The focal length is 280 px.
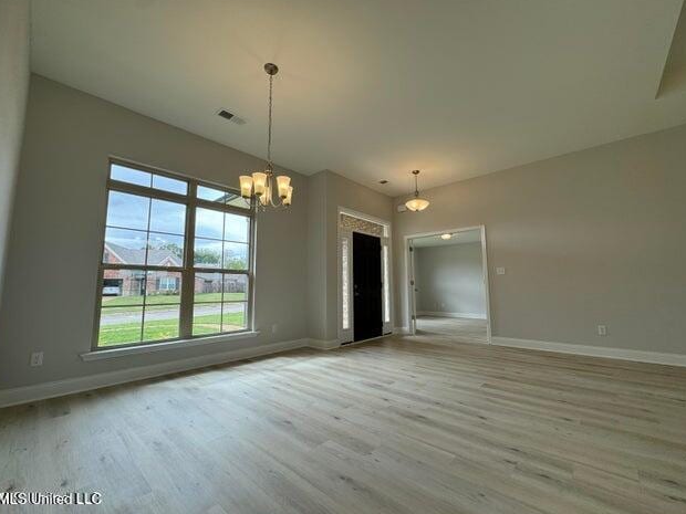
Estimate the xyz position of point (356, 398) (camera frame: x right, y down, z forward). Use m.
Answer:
(0.13, 1.29, 2.58)

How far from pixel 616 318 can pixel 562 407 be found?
2500mm

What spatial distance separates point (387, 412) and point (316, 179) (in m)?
3.96

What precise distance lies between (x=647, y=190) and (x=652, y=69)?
1.81 meters

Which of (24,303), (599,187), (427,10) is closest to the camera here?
(427,10)

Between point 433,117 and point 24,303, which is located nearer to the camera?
point 24,303

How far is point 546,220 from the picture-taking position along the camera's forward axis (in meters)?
4.50

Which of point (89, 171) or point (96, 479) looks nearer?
point (96, 479)

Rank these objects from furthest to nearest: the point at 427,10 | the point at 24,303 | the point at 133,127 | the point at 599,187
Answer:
the point at 599,187 > the point at 133,127 > the point at 24,303 > the point at 427,10

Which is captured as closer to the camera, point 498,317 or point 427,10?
point 427,10

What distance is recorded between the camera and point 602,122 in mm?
3582

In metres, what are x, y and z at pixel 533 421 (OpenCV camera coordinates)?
(1.42, 1.23, 2.10)

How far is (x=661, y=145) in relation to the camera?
3.73 metres

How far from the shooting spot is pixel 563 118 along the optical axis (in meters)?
3.51

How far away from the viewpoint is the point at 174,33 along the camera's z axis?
7.71ft

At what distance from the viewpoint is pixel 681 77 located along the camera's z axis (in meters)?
3.00

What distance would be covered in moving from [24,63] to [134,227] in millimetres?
1589

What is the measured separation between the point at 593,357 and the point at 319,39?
5107 millimetres

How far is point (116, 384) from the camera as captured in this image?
297cm

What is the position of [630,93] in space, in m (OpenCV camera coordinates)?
(3.11, -1.77, 3.05)

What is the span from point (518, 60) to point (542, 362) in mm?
3514

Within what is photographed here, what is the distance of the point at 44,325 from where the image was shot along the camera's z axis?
2670 millimetres

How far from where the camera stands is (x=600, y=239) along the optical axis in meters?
4.06
